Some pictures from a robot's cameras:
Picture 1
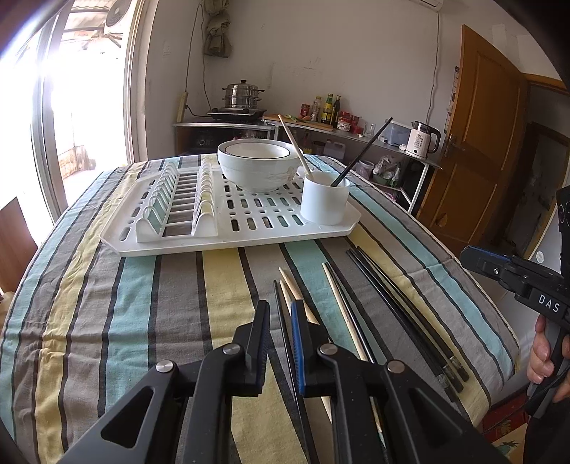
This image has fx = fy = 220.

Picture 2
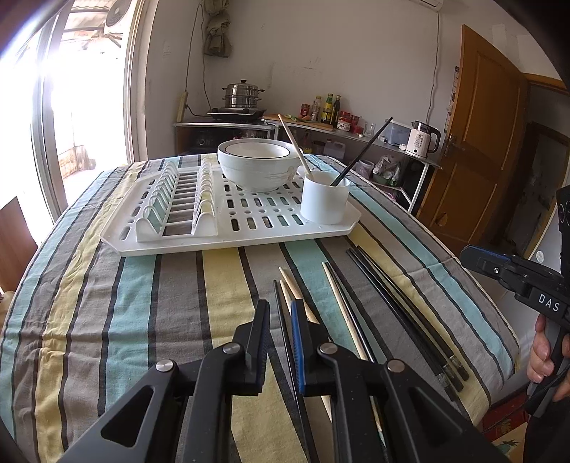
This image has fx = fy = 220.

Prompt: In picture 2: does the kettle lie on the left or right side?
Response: right

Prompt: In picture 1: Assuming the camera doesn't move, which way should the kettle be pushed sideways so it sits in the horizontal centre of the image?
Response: left

